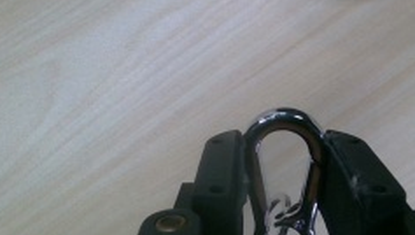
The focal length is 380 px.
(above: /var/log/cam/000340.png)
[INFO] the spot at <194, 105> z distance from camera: 206 mm.
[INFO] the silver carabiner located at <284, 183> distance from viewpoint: 209 mm.
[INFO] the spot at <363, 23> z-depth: 203 mm.
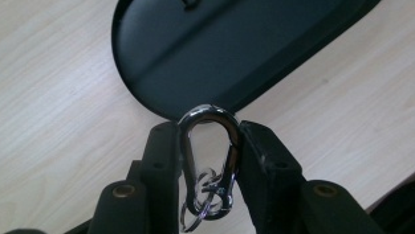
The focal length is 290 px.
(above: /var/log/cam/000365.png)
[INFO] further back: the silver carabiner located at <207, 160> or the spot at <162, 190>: The silver carabiner located at <207, 160>.
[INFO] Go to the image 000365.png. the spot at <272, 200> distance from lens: 76 mm.
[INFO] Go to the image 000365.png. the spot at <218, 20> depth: 287 mm.
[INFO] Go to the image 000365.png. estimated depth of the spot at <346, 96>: 321 mm.
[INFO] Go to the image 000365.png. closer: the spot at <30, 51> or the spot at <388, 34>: The spot at <30, 51>.
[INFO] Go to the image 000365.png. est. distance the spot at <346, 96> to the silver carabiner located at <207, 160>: 163 mm.
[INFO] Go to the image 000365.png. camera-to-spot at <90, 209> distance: 286 mm.
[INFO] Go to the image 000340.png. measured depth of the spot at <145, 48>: 203 mm.
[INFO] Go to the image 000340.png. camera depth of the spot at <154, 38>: 203 mm.
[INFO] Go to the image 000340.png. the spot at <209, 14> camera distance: 202 mm.
